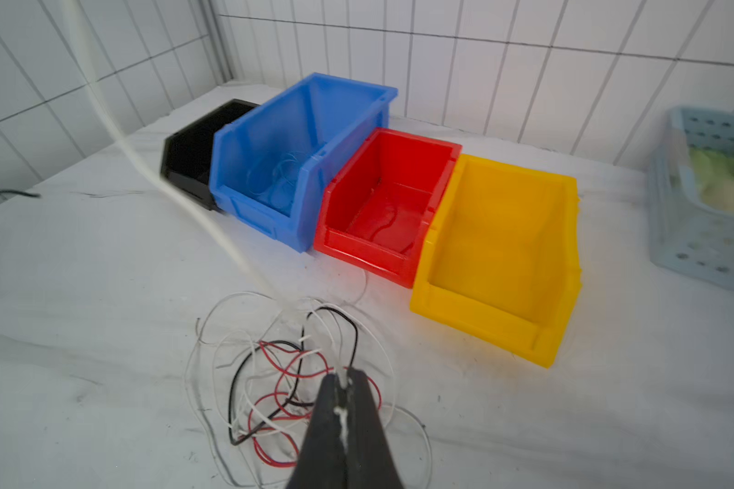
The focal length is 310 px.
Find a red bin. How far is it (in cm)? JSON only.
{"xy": [381, 199], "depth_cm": 44.0}
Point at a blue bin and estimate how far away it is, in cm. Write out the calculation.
Position in the image: (287, 147)
Edge pixels: (243, 221), (334, 77)
Size in the image = sqrt((334 - 243)^2 + (221 - 77)^2) = 170 px
Real size: about 25.0 cm
Distance = focal length * real size / size in the image = 310 * 25.0 / 170 = 45.6 cm
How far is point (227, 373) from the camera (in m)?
0.29
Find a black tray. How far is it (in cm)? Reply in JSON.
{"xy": [186, 162], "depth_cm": 49.1}
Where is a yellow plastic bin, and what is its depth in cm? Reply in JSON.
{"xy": [498, 269], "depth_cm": 34.3}
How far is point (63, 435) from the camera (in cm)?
26.8
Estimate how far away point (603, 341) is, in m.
0.28
